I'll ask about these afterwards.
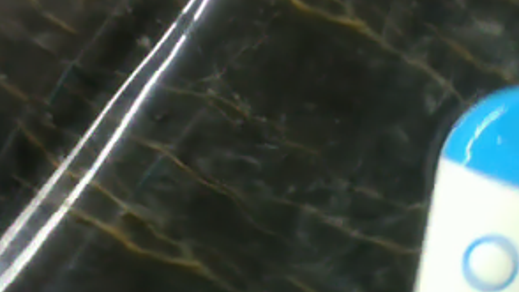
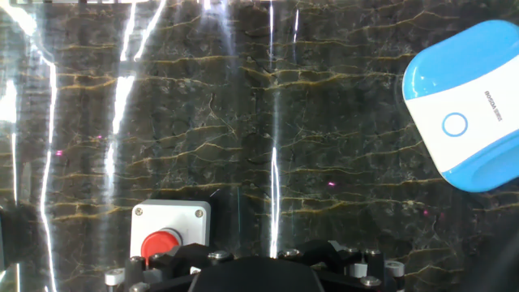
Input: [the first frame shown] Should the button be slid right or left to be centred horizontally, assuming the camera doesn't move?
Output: left
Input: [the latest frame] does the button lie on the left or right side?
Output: right
